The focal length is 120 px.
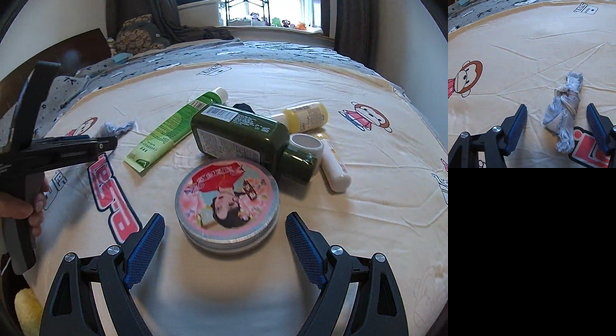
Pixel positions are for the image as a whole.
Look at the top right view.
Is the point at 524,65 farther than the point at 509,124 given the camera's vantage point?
Yes

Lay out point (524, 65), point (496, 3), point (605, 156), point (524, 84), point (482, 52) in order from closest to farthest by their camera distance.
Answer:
point (605, 156)
point (524, 84)
point (524, 65)
point (482, 52)
point (496, 3)

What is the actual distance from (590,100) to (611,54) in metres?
0.094

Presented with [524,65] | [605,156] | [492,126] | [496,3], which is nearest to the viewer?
[605,156]

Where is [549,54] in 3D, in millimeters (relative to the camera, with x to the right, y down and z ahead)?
(28, -47, 181)

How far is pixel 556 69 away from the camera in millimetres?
160

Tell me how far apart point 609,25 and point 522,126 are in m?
0.267

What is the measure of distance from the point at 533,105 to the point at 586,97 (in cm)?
6.2

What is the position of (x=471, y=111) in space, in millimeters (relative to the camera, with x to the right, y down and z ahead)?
(-91, 40, 154)

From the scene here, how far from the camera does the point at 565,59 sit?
0.547ft

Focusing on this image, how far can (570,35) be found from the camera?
199mm

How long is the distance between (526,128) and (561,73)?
85 mm

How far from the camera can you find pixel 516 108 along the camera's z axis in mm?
140

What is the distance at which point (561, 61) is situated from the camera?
6.54 inches

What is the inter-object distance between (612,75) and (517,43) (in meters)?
0.176

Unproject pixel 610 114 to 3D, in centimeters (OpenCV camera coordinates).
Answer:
(8.3, 3.6, 10.5)

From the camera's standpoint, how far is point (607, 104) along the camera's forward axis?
0.112m

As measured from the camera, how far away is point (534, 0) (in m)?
0.373

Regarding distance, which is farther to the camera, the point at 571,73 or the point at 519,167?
the point at 571,73

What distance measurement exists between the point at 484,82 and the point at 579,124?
148 mm

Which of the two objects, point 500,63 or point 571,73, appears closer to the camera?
point 571,73

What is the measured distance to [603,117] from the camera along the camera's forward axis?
0.273 ft

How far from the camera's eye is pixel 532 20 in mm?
267
